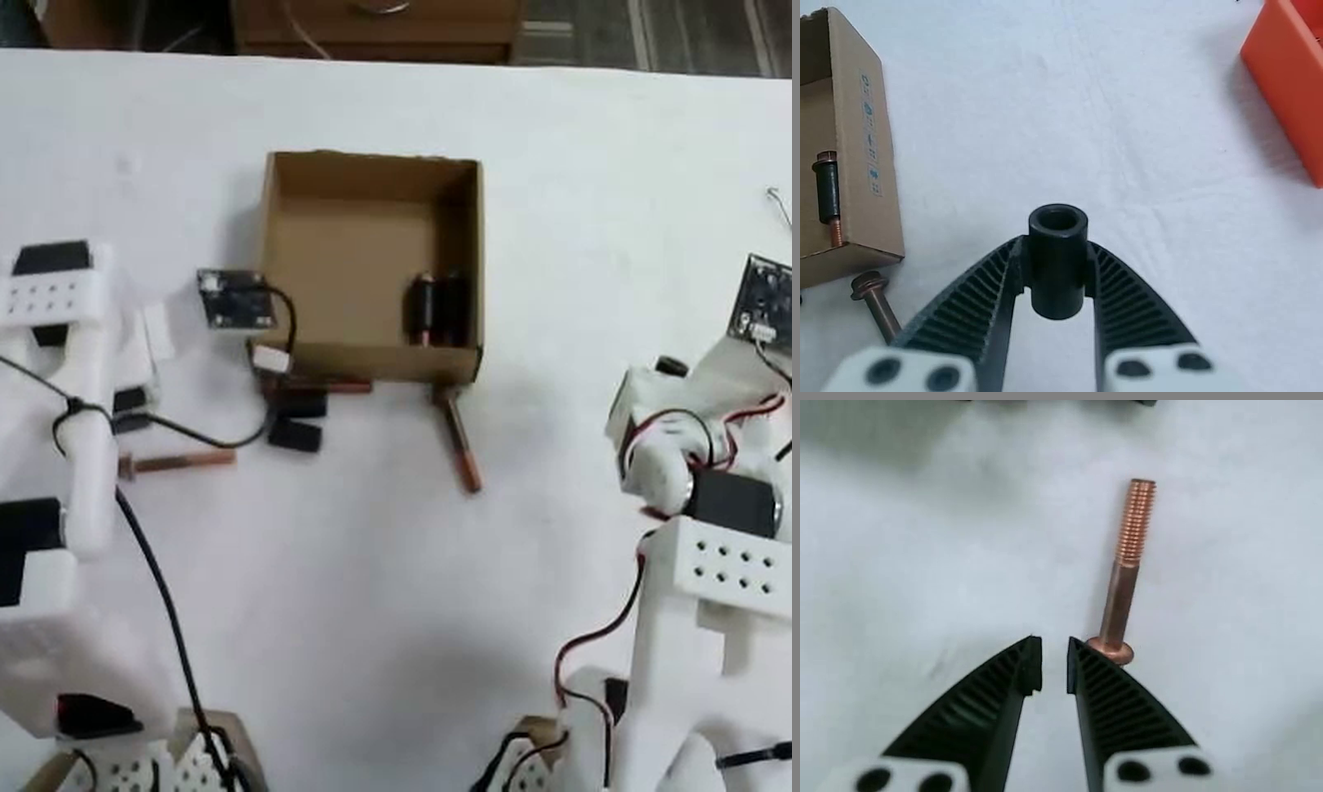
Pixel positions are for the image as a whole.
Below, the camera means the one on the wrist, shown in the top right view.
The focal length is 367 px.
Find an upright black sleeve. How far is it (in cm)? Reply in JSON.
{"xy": [1057, 245], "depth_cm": 12.2}
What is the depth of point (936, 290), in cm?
21.7
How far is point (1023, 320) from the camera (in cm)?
20.5
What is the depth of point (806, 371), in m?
0.21
